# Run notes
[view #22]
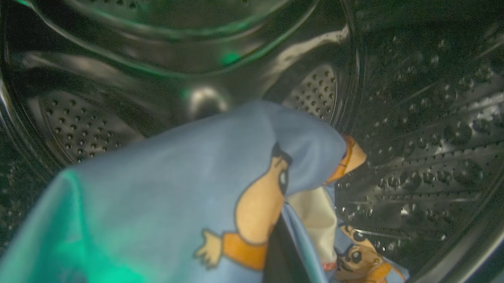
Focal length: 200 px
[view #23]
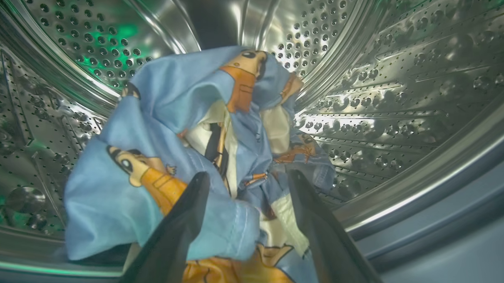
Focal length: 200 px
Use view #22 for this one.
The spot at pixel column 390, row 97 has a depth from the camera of twenty-eight centimetres.
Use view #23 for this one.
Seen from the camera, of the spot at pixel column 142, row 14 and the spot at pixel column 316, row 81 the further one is the spot at pixel column 316, row 81.
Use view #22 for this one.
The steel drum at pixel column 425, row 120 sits twenty-four centimetres from the camera.
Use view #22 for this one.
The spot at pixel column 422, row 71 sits twenty-three centimetres from the camera.
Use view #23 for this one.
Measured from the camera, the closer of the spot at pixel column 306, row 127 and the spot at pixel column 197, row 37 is the spot at pixel column 197, row 37.
